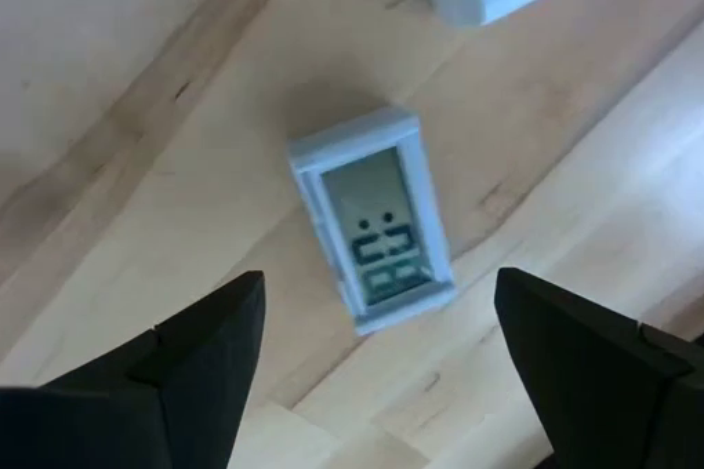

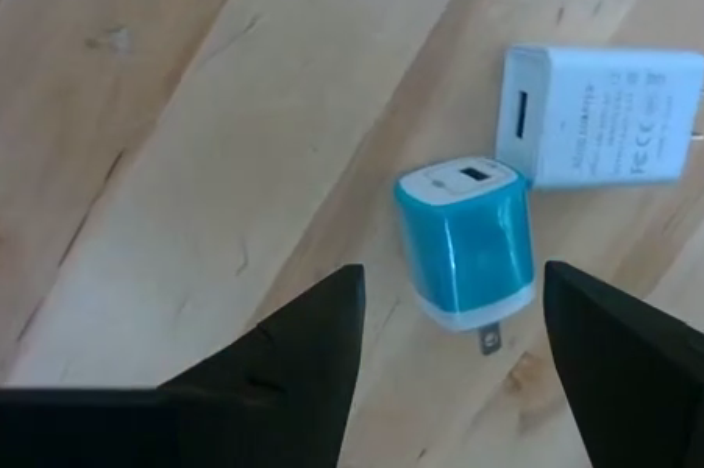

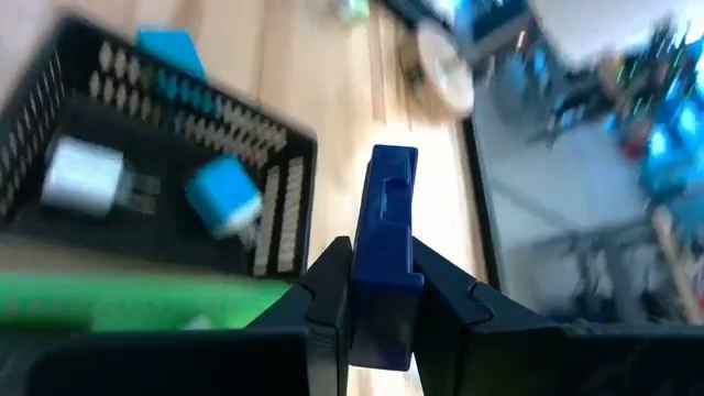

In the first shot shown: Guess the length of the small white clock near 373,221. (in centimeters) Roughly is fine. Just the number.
6
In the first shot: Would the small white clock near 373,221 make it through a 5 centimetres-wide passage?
yes
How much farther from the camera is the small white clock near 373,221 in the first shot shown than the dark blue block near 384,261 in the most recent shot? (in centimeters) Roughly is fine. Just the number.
5
